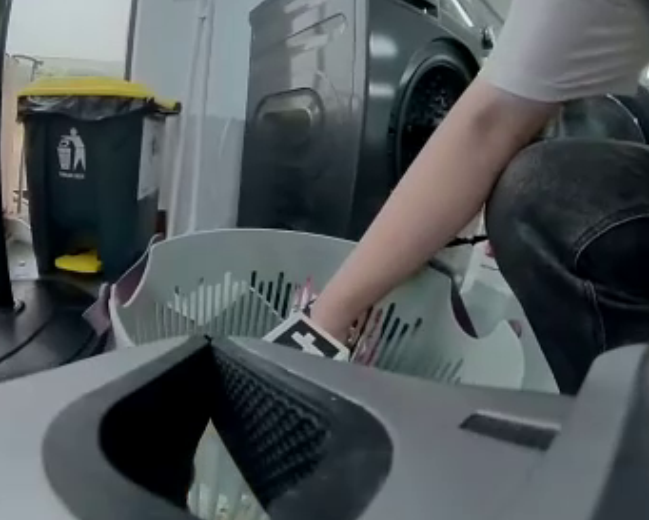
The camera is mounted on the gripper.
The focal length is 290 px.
The range from the camera to the point at 269,50 is 24.8 in.
The range from the camera to the point at 221,176 is 32.9 in.
The range from the camera to the point at 139,113 is 19.4 in.
The range from the camera to the point at 457,220 is 11.9 in.
The range from the camera to the point at 240,80 is 36.9 in.
The range from the camera to the point at 276,46 is 23.7 in.
